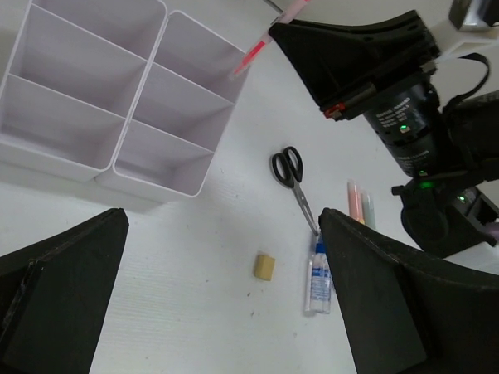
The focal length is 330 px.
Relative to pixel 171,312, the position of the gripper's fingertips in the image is higher.
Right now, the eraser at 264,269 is 0.327 m from the gripper tips.
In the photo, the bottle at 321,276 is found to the right of the gripper.
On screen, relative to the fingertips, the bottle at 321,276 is lower.
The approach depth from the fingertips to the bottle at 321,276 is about 0.120 m.
